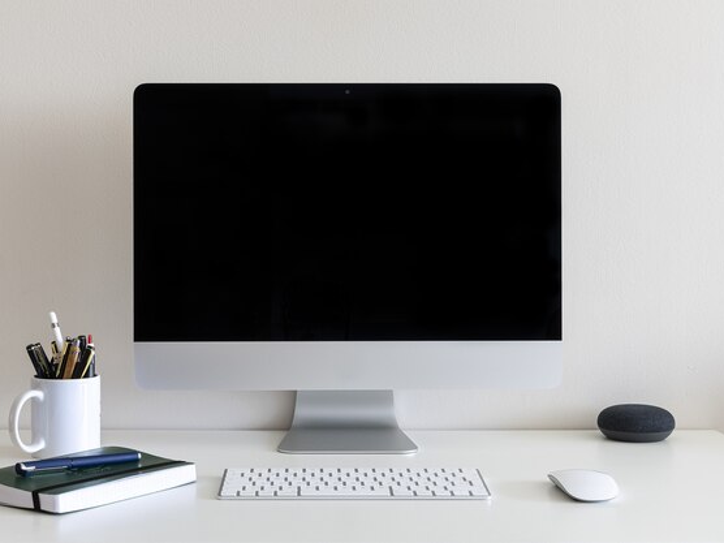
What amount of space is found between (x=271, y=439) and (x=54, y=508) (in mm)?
498

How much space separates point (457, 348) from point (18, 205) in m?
0.78

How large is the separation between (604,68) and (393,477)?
2.71ft

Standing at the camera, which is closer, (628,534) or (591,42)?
(628,534)

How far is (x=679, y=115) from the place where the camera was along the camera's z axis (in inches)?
62.9

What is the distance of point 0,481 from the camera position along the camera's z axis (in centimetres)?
110

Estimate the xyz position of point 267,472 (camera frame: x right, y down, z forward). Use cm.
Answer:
(-12, 26, 120)

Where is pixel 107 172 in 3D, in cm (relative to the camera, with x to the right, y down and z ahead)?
(-43, -17, 157)

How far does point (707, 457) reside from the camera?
4.51 feet

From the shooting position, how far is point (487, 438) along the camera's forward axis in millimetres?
1514

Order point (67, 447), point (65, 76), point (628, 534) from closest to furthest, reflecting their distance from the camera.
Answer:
point (628, 534), point (67, 447), point (65, 76)

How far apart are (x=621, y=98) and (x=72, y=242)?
971mm

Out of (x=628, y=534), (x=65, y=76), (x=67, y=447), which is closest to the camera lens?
(x=628, y=534)

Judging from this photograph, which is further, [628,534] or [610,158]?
[610,158]

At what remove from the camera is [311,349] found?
137 cm

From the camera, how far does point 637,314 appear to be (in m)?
1.60

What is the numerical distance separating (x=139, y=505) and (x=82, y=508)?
7 cm

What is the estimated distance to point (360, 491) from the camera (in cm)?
112

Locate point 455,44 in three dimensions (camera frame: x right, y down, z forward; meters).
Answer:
(0.16, -0.39, 1.58)

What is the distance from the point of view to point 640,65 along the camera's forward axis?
1.59 m

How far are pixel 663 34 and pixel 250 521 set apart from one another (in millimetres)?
1094

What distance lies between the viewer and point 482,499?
112 centimetres

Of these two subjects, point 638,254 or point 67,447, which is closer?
point 67,447
